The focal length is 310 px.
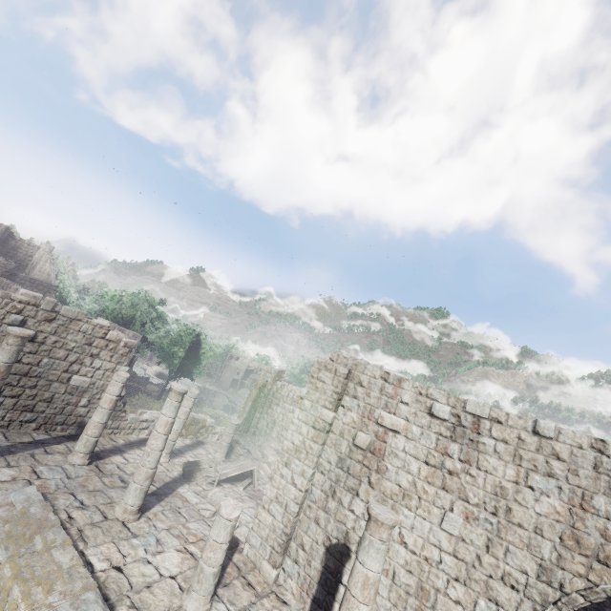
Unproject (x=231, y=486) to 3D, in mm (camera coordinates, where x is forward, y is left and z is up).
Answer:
(14039, 3400, -8314)

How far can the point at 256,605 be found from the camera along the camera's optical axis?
7789mm

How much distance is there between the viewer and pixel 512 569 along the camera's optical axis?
6.76m

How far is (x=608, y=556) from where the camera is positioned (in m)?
6.17

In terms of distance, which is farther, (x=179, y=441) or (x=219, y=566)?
(x=179, y=441)

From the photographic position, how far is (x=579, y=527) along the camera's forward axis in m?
6.50

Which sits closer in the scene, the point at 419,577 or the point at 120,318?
the point at 419,577

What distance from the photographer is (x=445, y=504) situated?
7.74 metres

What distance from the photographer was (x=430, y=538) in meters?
7.62

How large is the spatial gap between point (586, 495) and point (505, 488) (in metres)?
1.51

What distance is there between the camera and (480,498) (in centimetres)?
747

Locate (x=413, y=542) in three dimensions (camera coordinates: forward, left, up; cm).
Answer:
(775, -275, -602)

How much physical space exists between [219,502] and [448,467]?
8363 millimetres

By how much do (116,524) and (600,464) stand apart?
12.3 m

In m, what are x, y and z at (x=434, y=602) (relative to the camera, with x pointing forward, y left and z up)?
(7.14, -3.02, -6.95)

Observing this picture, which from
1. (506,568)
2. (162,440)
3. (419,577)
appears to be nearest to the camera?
(506,568)

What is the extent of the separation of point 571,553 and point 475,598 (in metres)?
2.27

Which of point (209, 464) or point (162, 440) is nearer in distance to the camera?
point (162, 440)

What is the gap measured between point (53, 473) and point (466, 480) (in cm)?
1235

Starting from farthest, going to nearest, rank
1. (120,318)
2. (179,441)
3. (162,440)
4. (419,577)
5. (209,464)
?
1. (120,318)
2. (179,441)
3. (209,464)
4. (162,440)
5. (419,577)

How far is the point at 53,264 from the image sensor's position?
40594 mm

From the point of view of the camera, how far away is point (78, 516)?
831cm

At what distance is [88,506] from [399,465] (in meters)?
9.07
